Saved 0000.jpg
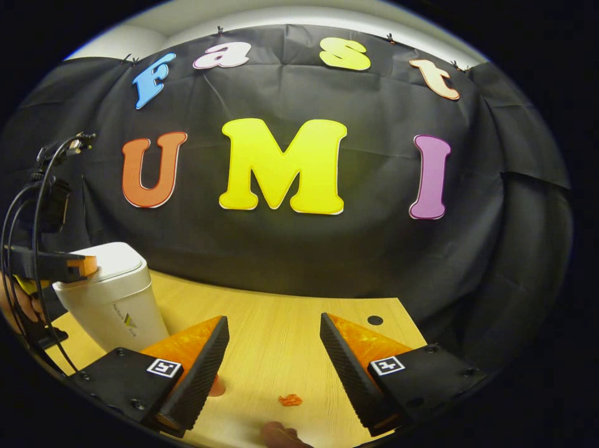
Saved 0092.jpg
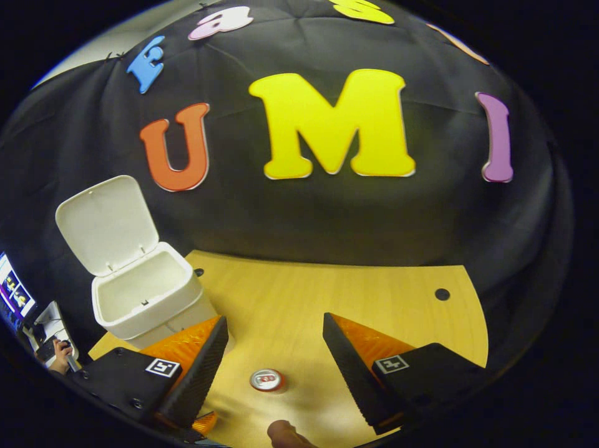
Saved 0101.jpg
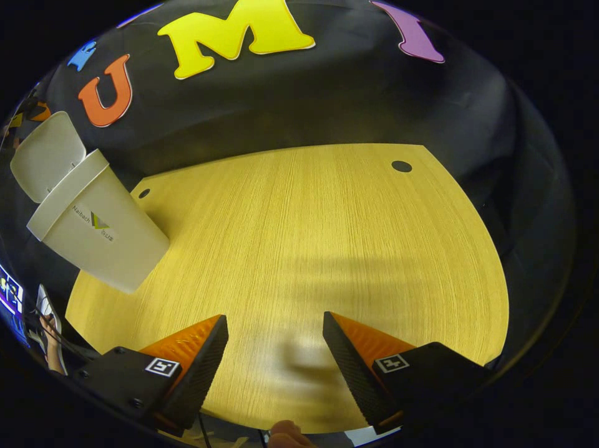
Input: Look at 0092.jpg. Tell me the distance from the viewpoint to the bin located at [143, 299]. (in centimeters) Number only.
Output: 32.7
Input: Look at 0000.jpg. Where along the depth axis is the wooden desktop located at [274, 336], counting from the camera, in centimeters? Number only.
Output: 46.2
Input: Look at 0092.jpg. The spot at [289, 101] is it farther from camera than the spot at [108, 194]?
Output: yes
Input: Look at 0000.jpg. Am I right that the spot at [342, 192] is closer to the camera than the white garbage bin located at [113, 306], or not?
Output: no
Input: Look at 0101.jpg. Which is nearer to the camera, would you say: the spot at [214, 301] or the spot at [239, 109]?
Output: spot at [214, 301]
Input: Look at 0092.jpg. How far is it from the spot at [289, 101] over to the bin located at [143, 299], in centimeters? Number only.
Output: 63.8
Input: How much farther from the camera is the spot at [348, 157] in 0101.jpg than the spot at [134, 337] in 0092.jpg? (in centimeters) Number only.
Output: 33.5
